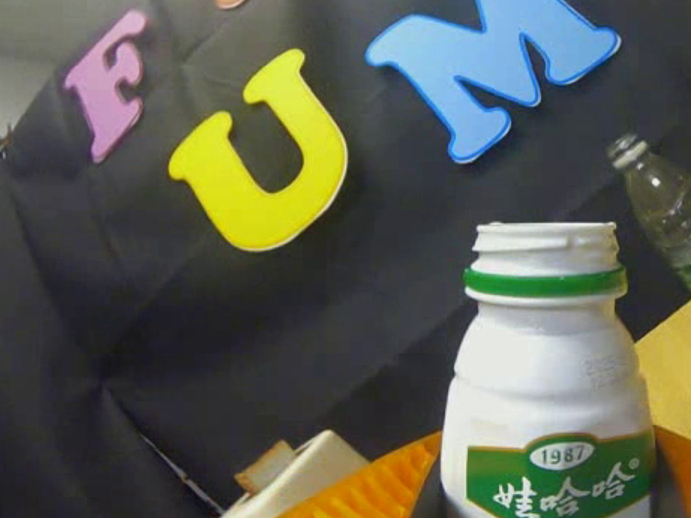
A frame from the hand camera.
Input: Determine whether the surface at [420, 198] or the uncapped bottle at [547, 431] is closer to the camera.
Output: the uncapped bottle at [547, 431]
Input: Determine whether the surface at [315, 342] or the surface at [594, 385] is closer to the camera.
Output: the surface at [594, 385]
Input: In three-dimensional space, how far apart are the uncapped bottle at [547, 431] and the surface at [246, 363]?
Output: about 79.3 cm
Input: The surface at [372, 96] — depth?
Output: about 77.2 cm
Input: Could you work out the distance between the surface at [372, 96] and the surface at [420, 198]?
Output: about 21.4 cm
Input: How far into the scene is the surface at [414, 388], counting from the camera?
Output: about 74.2 cm
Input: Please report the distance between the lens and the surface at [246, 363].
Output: about 83.5 cm
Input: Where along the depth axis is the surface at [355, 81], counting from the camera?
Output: about 78.2 cm
